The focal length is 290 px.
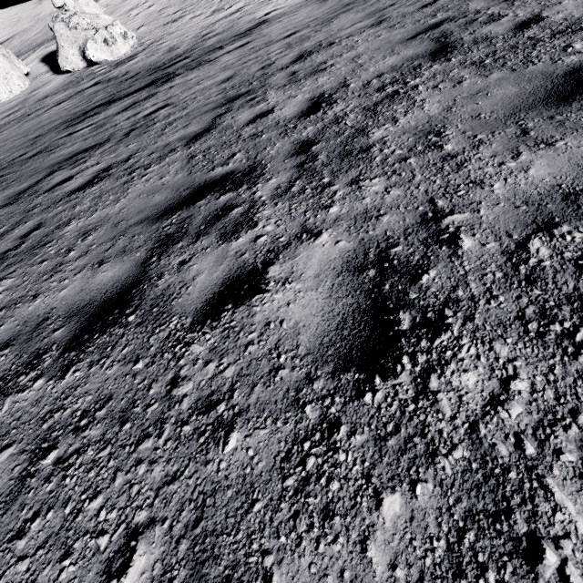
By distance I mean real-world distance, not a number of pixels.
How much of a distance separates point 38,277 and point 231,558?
3485 millimetres

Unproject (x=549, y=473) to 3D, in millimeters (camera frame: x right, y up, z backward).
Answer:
(906, -637, -1022)

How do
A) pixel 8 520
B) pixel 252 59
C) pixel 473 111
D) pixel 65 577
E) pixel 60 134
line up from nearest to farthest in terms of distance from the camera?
pixel 65 577 < pixel 8 520 < pixel 473 111 < pixel 252 59 < pixel 60 134

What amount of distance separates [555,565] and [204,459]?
1.31m

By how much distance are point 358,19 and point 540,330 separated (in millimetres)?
10709

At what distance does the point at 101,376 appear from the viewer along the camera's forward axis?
1.92m

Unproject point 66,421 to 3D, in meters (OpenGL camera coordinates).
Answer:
(-1.35, -0.78, -1.75)

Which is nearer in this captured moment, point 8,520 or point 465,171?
point 8,520

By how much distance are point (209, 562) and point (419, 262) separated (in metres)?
1.80

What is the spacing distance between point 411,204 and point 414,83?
2870 mm

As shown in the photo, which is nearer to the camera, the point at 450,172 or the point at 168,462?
the point at 168,462

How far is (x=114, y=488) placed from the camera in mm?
1403

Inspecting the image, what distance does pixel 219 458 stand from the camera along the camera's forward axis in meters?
1.36

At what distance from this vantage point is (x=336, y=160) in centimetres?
306

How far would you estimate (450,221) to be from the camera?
1991 millimetres

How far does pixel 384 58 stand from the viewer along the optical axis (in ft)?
16.8

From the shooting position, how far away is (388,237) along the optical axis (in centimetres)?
206

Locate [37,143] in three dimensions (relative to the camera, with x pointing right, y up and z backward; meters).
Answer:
(-8.56, 4.99, -9.84)

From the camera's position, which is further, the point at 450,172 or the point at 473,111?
the point at 473,111

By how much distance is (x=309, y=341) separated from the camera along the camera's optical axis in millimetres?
1660

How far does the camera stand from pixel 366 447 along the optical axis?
123 cm

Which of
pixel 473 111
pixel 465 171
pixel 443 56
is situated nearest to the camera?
pixel 465 171

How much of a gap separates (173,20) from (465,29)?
2591 cm
